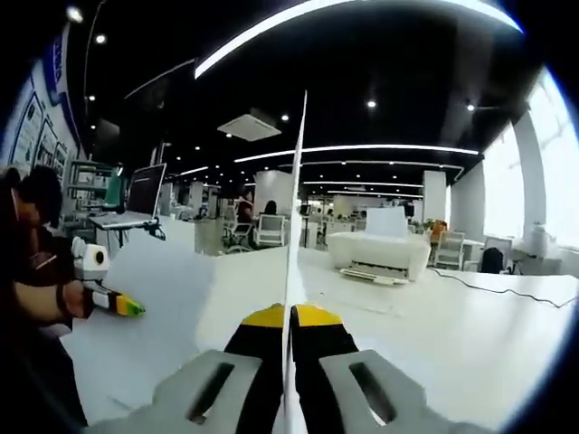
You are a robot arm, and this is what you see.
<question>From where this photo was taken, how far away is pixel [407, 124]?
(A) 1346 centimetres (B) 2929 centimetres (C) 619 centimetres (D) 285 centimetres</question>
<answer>D</answer>
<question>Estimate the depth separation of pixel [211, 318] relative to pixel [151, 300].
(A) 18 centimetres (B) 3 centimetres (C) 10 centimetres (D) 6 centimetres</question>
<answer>C</answer>
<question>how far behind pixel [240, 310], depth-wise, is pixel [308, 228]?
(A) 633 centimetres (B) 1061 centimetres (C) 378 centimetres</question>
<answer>C</answer>
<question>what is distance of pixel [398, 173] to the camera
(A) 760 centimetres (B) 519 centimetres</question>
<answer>B</answer>
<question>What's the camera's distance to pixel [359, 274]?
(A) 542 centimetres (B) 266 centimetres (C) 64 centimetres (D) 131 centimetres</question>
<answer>C</answer>
